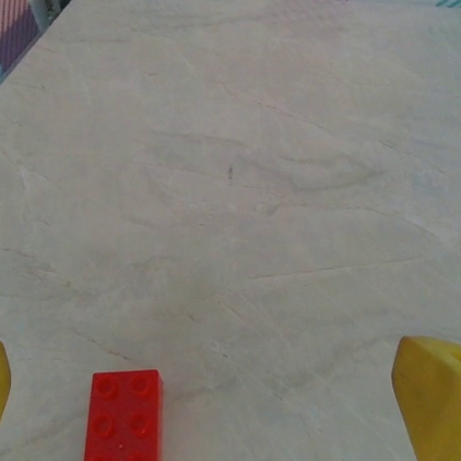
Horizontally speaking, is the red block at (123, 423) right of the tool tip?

No

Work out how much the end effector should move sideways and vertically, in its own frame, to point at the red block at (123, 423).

32 mm left, 96 mm down

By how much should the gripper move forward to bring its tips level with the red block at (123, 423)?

56 mm

